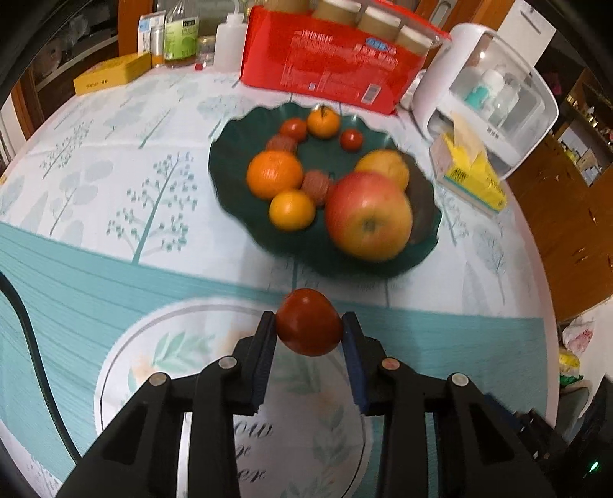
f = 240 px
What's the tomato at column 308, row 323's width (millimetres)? Around 35 millimetres.
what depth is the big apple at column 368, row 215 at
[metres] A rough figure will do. Around 0.15 metres.
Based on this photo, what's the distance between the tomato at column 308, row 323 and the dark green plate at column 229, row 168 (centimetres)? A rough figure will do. Around 15 centimetres.
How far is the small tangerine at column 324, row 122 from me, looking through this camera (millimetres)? Around 239 millimetres.
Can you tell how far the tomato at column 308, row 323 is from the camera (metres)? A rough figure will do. Around 0.11 metres.
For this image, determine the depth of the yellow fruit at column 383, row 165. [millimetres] Around 190 millimetres.
